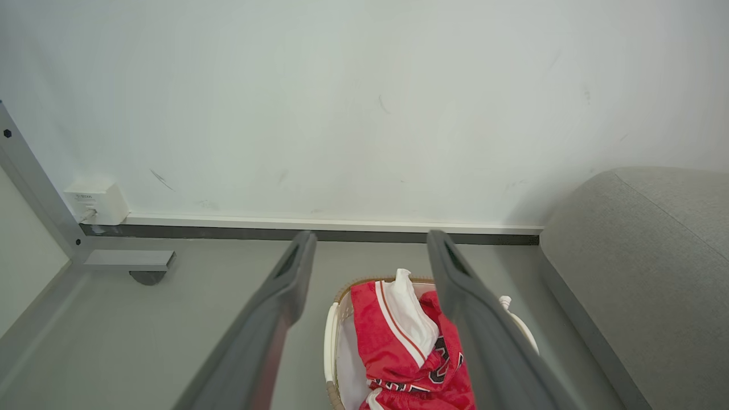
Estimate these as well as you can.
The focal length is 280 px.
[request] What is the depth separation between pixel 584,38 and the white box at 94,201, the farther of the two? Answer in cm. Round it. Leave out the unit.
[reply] 8
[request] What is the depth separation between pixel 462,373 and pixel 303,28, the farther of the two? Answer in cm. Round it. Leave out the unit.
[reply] 7
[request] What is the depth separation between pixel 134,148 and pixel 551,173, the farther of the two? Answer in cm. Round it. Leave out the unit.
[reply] 12
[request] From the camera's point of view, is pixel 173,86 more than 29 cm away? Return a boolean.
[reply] true
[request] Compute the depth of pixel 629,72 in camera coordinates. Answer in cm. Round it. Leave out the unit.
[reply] 54
